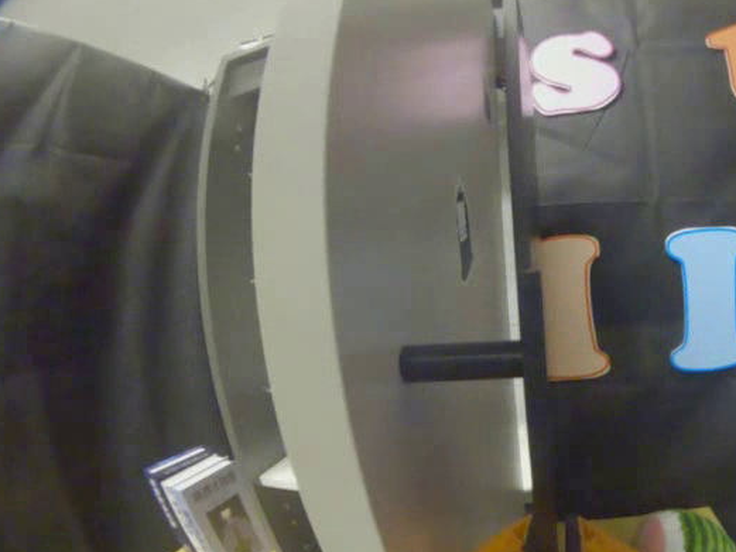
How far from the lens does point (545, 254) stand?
0.775 metres

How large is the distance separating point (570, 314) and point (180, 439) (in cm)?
99.5

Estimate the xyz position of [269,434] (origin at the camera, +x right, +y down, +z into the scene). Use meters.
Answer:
(-0.147, 0.228, 0.585)

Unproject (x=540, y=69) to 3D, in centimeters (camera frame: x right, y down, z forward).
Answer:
(31.0, -51.5, 85.1)

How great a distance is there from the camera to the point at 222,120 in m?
0.552

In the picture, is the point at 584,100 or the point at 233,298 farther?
the point at 584,100

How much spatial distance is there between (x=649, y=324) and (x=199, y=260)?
2.440 feet

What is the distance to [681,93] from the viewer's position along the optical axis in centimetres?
69.0

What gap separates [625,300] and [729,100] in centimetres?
51.9

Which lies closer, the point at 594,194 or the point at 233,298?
the point at 233,298

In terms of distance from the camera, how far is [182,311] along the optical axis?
3.840 feet

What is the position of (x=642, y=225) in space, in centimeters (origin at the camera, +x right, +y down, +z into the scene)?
(48.4, -12.1, 73.1)

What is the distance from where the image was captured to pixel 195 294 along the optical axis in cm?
120.5

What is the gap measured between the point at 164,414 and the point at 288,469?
2.217 ft

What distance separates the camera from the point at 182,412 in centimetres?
109.4

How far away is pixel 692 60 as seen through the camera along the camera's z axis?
2.212 ft

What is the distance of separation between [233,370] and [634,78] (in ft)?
2.977

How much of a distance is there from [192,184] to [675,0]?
129.7 centimetres

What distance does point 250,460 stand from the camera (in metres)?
0.537

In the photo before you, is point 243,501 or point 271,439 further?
point 243,501

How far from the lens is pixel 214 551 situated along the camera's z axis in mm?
671
